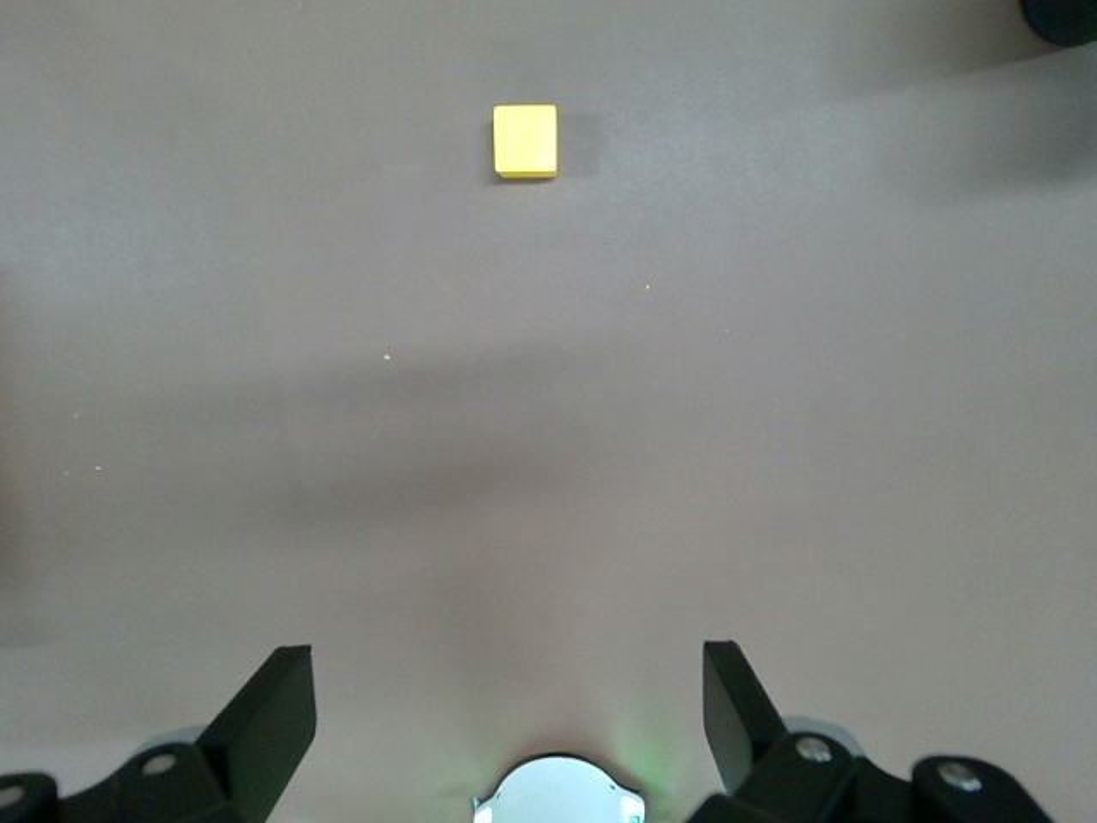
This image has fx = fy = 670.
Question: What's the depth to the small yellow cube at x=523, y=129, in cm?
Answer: Roughly 52.3 cm

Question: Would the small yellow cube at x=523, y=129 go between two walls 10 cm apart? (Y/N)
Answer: Y

